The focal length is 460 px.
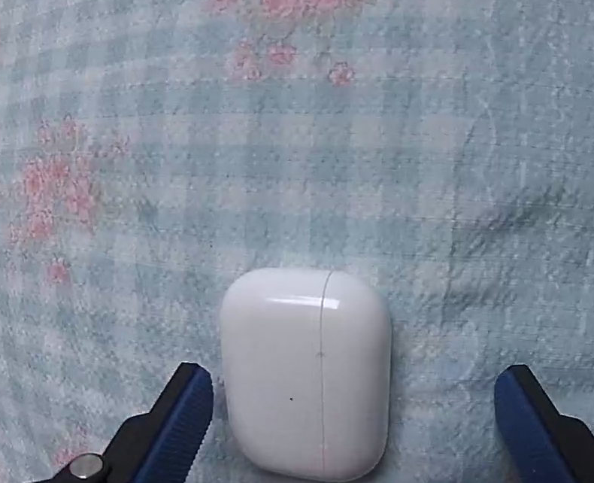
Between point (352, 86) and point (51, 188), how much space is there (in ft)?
0.345

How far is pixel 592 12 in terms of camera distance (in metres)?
0.092

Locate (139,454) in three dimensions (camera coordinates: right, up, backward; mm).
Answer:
(-31, -41, -79)

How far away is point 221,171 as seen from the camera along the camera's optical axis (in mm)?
123

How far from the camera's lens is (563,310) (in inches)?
3.93

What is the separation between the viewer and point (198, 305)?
0.127 meters

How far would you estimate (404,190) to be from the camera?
11.0cm

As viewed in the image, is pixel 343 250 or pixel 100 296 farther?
pixel 100 296

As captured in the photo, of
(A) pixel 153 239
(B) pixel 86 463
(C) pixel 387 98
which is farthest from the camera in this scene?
(A) pixel 153 239

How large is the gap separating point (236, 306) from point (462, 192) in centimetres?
6.1

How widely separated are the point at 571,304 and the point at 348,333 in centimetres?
5.6

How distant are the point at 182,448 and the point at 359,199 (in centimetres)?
7.2

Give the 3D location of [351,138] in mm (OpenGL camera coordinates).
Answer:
(13, 26, -113)

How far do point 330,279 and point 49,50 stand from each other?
0.131 meters

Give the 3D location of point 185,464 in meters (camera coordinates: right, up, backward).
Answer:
(-0.027, -0.050, -0.095)

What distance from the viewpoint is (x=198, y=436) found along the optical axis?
105 millimetres

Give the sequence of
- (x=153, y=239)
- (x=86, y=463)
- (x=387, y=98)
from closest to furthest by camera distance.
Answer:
(x=86, y=463) < (x=387, y=98) < (x=153, y=239)

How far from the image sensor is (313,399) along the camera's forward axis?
0.350ft

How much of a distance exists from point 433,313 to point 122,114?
4.20 inches

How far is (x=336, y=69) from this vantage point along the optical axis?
0.113 m

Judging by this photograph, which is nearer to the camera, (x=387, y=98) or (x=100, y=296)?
(x=387, y=98)

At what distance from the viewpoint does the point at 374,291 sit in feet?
0.348
